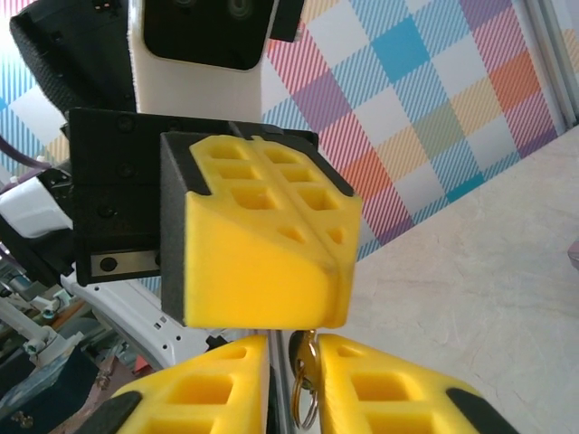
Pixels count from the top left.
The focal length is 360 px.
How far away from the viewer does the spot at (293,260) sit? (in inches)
2.9 inches.

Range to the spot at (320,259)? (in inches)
2.9 inches.

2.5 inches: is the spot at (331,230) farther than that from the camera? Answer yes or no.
Yes.

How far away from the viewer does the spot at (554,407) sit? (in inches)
12.7 inches.

